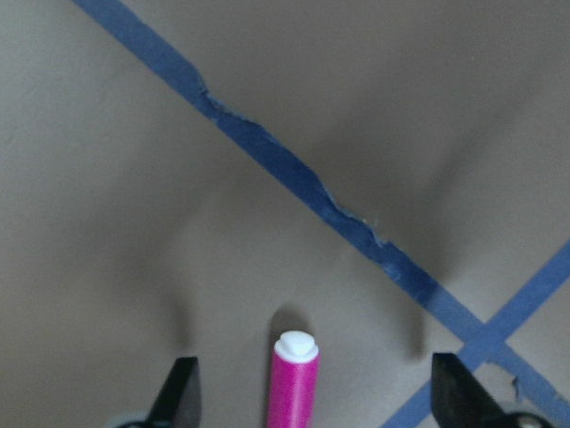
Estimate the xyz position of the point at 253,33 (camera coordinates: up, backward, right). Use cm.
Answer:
(5.8, -14.1, -1.0)

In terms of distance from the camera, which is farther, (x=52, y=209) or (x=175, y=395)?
(x=52, y=209)

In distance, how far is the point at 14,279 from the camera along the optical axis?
157 mm

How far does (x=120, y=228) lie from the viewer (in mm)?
153

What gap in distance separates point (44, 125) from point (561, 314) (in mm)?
193

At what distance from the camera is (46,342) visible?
161 millimetres

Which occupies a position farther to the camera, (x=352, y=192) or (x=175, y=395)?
(x=352, y=192)

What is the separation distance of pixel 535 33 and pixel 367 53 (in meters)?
0.054

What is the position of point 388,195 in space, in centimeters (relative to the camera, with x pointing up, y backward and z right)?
(0.6, -15.0, 3.5)

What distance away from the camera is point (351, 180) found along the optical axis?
0.149 metres

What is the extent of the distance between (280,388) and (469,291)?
75 mm

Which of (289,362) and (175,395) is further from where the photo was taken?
(289,362)

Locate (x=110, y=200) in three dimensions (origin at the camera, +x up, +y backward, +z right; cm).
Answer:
(0.5, -15.1, -6.1)

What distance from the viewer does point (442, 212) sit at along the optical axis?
0.494 ft

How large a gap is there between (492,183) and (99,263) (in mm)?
140

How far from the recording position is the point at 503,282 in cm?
15.5

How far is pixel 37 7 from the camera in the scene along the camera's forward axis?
0.460 ft

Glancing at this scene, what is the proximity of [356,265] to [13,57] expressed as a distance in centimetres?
13.5

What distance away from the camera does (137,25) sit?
0.462ft

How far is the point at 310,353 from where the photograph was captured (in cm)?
15.2

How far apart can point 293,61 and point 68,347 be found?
0.131 m
